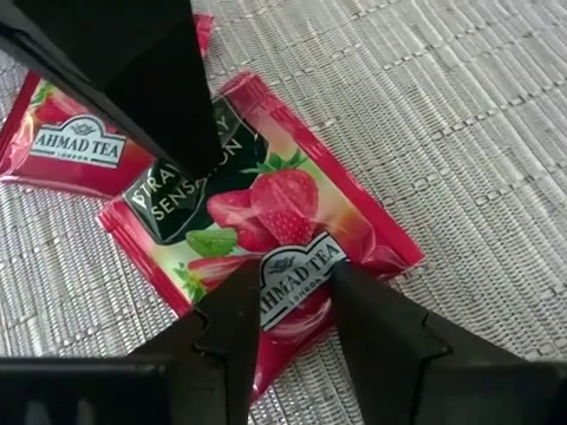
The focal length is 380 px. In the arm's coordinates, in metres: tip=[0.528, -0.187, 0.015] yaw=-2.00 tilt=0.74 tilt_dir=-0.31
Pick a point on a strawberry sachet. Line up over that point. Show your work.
Strawberry sachet: pixel (267, 224)
Spot straight below the gripper: (305, 283)
Offset right in the picture: about -0.010 m
Offset up in the picture: about 0.015 m
Picture right, in the arm's axes = (cos(yaw), sin(yaw)) = (cos(-2.00), sin(-2.00)) = (-0.416, -0.909)
Picture up, in the arm's axes = (-sin(yaw), cos(yaw)) = (0.909, -0.416)
Move = offset right * picture right + offset up * picture up = -0.010 * (-0.416, -0.909) + 0.015 * (0.909, -0.416) = (0.018, 0.003) m
Target = tip + move = (0.528, -0.187) + (0.018, 0.003) = (0.546, -0.184) m
Distance to move = sqrt(0.018^2 + 0.003^2) = 0.018 m
Lined up before moving (within 0.02 m)? 0.018 < 0.02, so yes
